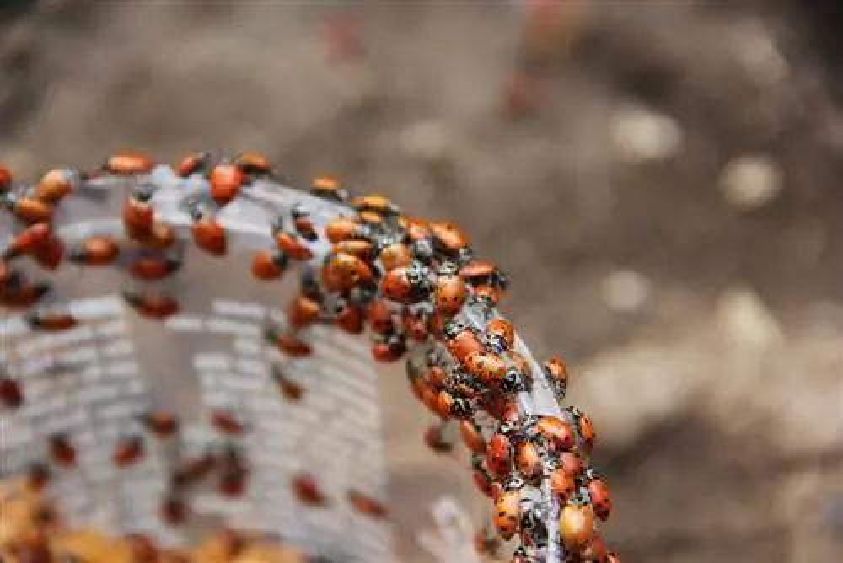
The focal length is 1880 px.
- the small stone located at (644, 135) distance to camera: 0.332 m
- the ladybug located at (508, 509) camera depth: 0.199 m
- distance camera to the surface at (255, 442): 0.258 m
- distance from camera to the surface at (628, 154): 0.331 m
- 3D dist the small stone located at (644, 135) to the surface at (255, 442): 0.108 m
- the surface at (622, 444) depth (from camera): 0.301 m
- the surface at (695, 316) depth (from camera): 0.318 m
